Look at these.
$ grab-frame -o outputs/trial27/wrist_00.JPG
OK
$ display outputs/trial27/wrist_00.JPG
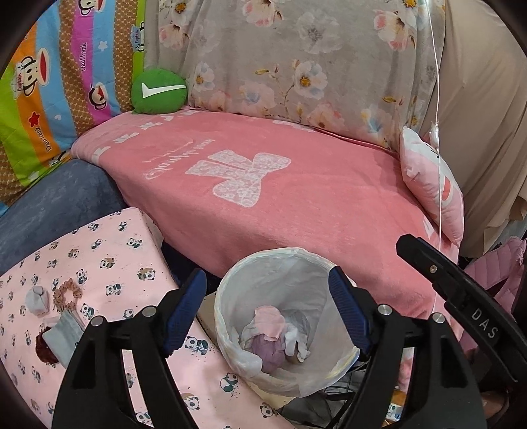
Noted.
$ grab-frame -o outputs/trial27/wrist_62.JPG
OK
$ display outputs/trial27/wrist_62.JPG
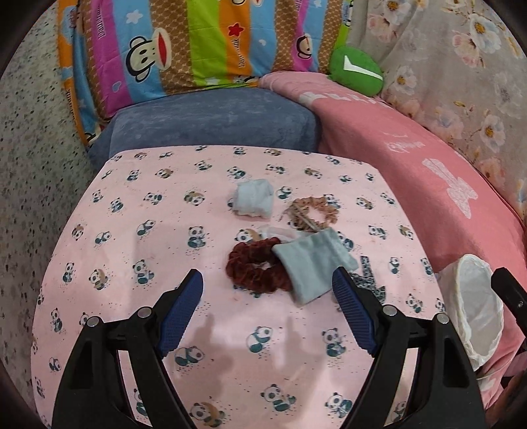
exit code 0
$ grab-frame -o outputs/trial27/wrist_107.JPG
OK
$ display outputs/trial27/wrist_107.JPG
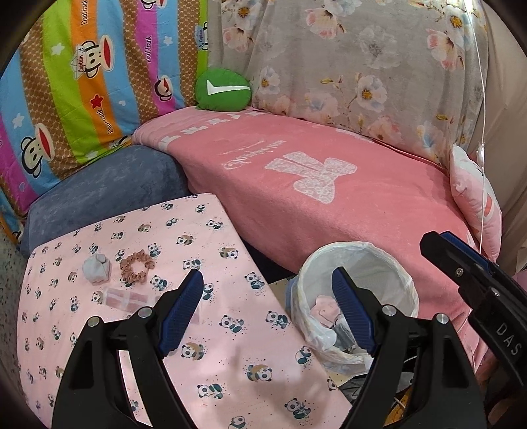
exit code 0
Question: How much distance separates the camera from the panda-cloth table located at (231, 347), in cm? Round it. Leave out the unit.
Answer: 24

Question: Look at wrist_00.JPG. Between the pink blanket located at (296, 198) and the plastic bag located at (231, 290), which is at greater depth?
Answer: pink blanket

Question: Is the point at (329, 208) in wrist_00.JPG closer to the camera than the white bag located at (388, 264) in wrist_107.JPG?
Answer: No

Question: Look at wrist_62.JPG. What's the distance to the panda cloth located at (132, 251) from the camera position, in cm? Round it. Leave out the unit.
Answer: 23

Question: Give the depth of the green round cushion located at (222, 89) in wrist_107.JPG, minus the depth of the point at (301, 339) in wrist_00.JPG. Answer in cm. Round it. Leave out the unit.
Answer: 61

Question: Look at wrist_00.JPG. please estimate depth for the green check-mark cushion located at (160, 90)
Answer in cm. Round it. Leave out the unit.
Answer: 85

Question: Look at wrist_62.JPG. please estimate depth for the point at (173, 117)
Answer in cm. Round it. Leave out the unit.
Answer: 50

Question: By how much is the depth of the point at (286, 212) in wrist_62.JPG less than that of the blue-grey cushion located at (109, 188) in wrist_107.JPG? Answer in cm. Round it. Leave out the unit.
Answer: 23

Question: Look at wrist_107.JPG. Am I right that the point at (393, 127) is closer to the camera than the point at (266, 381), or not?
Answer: No

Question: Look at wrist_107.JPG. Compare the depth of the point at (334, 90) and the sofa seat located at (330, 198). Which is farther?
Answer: point at (334, 90)

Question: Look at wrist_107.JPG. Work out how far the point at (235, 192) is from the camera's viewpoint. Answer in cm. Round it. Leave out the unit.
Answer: 55

